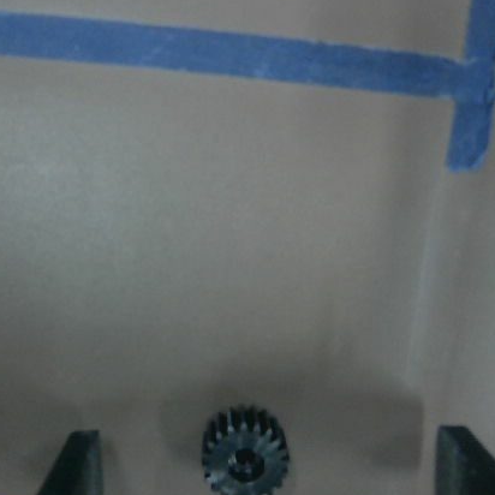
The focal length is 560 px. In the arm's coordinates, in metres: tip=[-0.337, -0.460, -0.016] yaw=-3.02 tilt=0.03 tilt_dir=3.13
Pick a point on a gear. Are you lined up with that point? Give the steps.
Gear: at (246, 458)
Going straight down, the gripper lands at: (265, 441)
Offset right in the image ≈ -0.006 m
Offset up in the image ≈ 0.006 m (as if seen from straight overhead; perspective puts the point's pixel below the landing spot)
Image right, in the arm's axes = (cos(yaw), sin(yaw)) = (cos(-3.02), sin(-3.02)) = (-0.993, -0.121)
Image up, in the arm's axes = (-sin(yaw), cos(yaw)) = (0.121, -0.993)
Move = offset right · image right + offset up · image up = -0.006 · (-0.993, -0.121) + 0.006 · (0.121, -0.993) = (0.007, -0.005) m
Goal = tip + move = (-0.337, -0.460) + (0.007, -0.005) = (-0.330, -0.465) m
Length of the move = √(0.007² + (-0.005)²) = 0.009 m
Lined up (within 0.02 m)? 0.009 < 0.02, so yes
